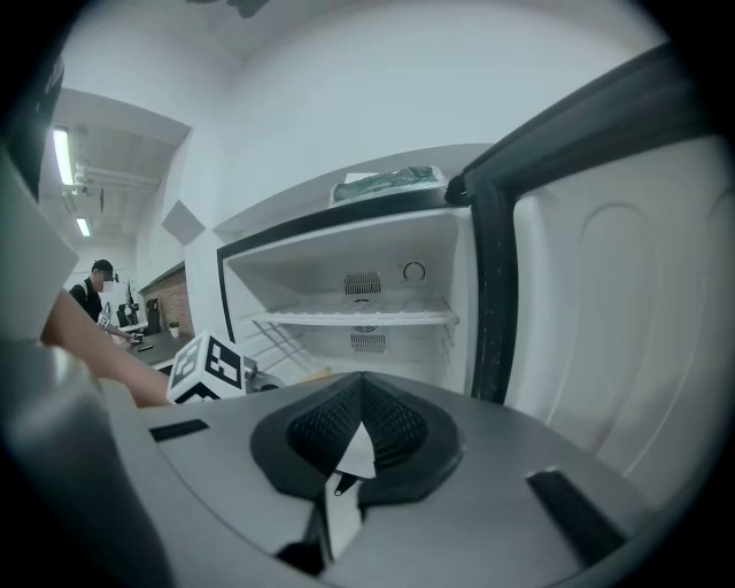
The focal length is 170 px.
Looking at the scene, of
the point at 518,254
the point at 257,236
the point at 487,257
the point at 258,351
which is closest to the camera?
the point at 518,254

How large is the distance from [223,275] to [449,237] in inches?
14.50

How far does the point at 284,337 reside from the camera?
1.282ft

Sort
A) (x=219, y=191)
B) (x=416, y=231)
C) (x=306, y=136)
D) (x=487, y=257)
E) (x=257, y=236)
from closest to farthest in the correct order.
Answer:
(x=487, y=257)
(x=416, y=231)
(x=257, y=236)
(x=306, y=136)
(x=219, y=191)

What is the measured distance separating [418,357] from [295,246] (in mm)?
354

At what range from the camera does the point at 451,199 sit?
0.142 metres

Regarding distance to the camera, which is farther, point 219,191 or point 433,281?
point 219,191

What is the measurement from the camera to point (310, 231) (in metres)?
0.196

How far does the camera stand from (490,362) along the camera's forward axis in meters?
0.102

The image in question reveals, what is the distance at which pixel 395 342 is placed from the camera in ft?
1.319

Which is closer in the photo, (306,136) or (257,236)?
(257,236)

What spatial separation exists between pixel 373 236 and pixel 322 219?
0.210 ft

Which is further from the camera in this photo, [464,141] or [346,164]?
[346,164]

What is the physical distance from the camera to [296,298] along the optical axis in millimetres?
440

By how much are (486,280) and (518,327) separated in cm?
3.7

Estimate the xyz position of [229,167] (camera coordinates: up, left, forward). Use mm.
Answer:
(608, 678, 609)

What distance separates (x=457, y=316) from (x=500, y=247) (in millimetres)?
122

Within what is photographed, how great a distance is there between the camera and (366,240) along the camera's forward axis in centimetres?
22.4

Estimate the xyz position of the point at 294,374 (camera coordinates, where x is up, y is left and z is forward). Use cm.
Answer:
(-22.2, 19.0, 41.1)

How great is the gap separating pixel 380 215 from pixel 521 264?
132mm

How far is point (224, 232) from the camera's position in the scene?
761 mm

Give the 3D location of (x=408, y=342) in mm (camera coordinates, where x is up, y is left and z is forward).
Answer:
(-123, -97, 392)

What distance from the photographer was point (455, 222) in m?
0.153
